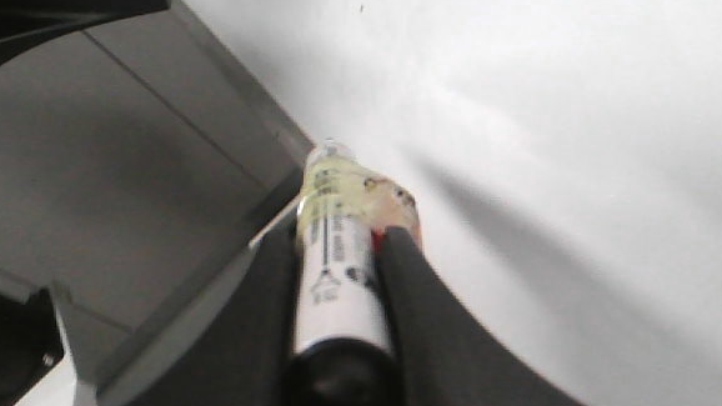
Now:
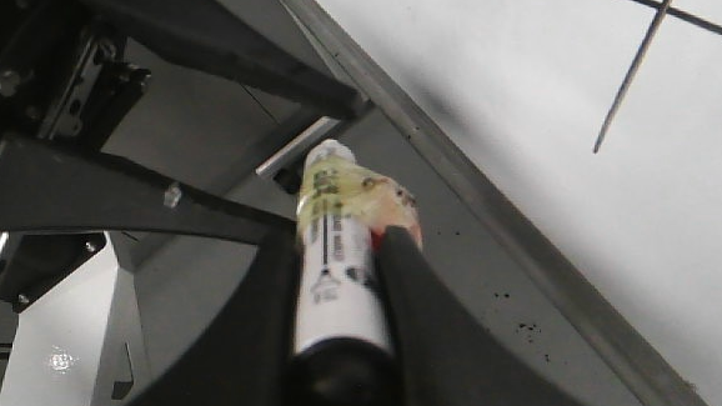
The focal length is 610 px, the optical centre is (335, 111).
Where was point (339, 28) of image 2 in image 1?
[278, 107]
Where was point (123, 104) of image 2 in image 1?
moved
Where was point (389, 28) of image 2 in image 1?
[321, 105]
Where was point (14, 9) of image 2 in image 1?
moved
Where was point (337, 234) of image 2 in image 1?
moved
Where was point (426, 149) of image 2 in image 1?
hidden
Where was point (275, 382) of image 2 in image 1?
on the gripper
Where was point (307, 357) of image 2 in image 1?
on the gripper
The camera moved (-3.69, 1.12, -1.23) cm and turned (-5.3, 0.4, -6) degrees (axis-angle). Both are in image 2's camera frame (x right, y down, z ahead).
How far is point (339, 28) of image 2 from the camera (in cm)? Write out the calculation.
Match in image 1: (278, 107)
Lens distortion: small
With the camera's turn undone = (278, 107) rotated by (5.3, -0.4, 6) degrees = (277, 44)
Parallax in x = 277 - 339 = -62 px
Pixels from centre = 277 - 335 = -58 px
Depth = (focal length · move right - pixels from centre · move ahead) / parallax = (610 · (-3.69) - (-58) · (-1.23)) / (-62) = (-2250.9 - 71.34) / (-62) = -2322.24 / (-62) = 37.5 cm
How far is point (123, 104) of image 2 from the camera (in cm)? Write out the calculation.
Match in image 1: it moved, so can't triangulate
Estimated depth ≈ 18.4 cm
